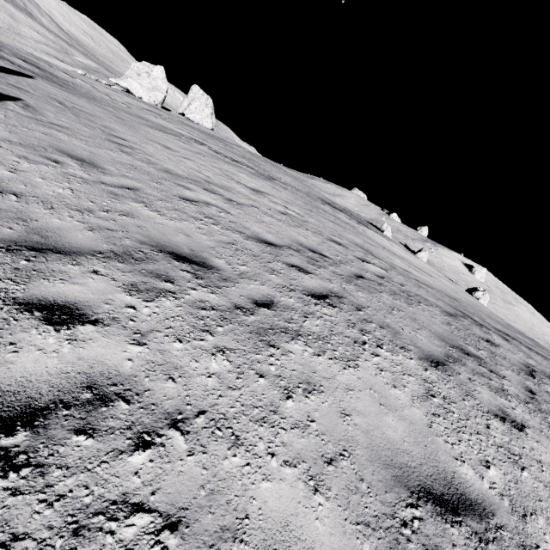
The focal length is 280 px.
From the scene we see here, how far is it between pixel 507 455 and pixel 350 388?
213cm

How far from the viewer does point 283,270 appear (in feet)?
17.7

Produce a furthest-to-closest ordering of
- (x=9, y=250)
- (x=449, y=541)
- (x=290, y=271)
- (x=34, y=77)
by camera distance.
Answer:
(x=34, y=77) → (x=290, y=271) → (x=9, y=250) → (x=449, y=541)

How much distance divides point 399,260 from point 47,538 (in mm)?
14190

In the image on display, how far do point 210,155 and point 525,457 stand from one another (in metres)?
15.1

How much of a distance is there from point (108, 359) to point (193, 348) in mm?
746

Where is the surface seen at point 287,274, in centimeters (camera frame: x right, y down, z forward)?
(24, -1, 529)

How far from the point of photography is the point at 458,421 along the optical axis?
349 centimetres

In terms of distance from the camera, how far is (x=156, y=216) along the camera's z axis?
205 inches

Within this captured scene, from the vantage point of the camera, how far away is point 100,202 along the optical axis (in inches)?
188

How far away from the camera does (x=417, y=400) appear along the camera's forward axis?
3.50 metres

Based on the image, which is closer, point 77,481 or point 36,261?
point 77,481

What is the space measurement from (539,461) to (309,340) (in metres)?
3.23

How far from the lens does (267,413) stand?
2486 millimetres

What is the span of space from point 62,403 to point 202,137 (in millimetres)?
21126

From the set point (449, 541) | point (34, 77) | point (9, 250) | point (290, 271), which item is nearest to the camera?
point (449, 541)

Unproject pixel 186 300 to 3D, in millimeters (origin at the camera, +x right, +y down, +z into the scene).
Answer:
(-1095, 312, 3387)

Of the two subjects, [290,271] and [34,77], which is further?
[34,77]

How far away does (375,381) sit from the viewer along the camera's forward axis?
3477mm

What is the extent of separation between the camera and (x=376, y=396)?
3.26 m

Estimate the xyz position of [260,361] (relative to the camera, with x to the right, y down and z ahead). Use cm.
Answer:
(-15, 94, 301)

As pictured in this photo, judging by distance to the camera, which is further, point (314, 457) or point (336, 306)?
point (336, 306)

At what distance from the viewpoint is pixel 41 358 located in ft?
6.96
